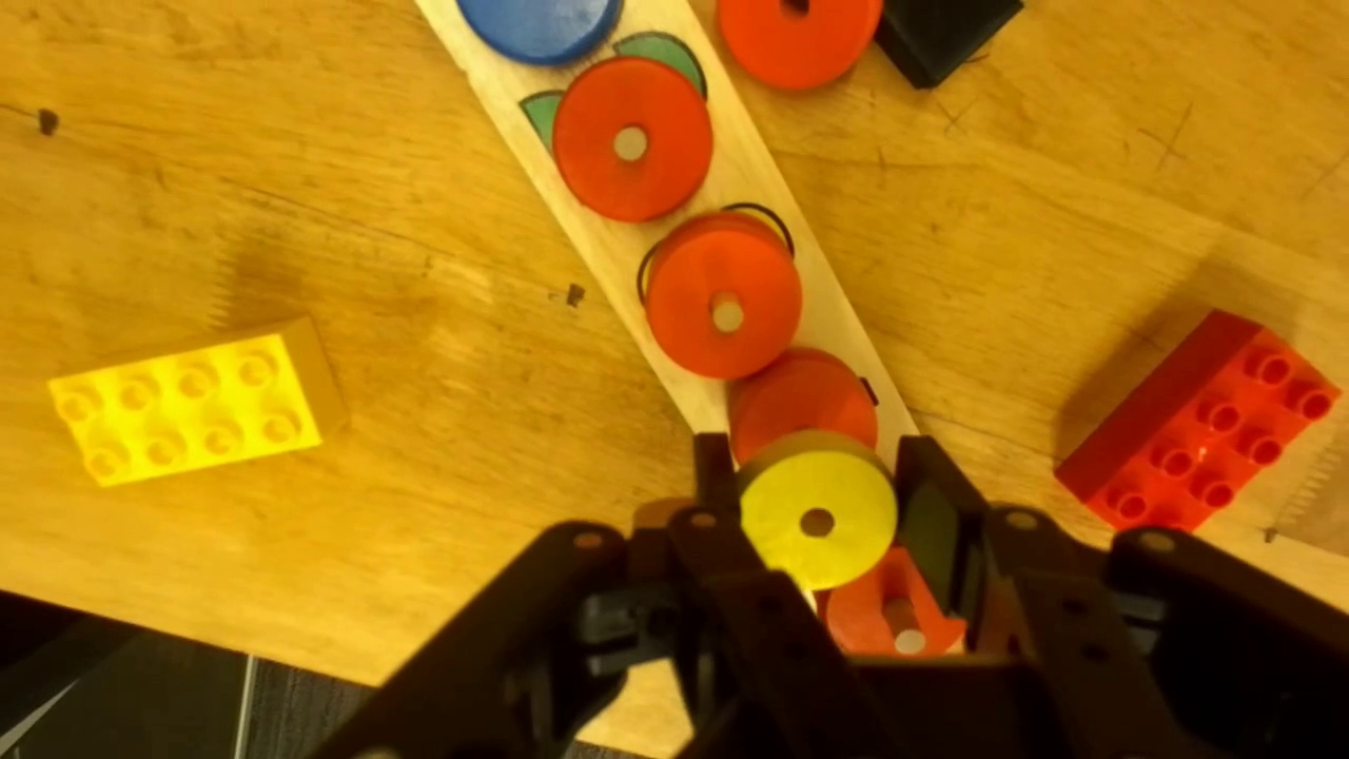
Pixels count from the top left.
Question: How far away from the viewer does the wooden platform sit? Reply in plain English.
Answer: I'd estimate 196 millimetres.

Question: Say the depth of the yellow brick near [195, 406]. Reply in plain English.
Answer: About 201 millimetres.

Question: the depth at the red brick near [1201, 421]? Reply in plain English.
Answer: Its depth is about 202 millimetres.

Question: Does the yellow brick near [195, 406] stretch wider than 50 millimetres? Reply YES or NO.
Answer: NO

